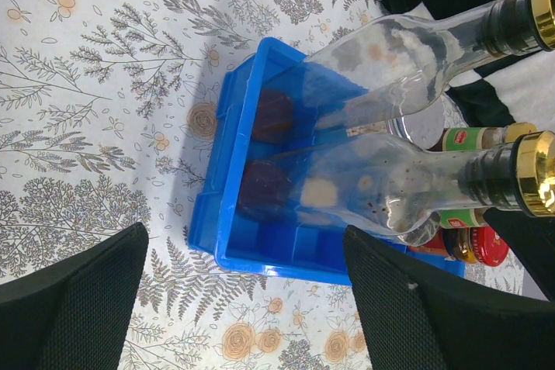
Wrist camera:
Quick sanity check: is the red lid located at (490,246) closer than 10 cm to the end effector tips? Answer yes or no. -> no
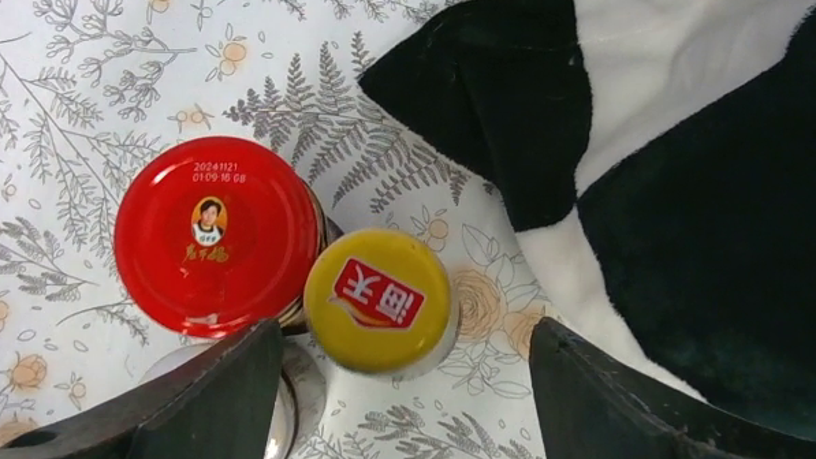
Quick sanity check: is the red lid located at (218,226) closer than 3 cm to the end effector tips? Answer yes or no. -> no
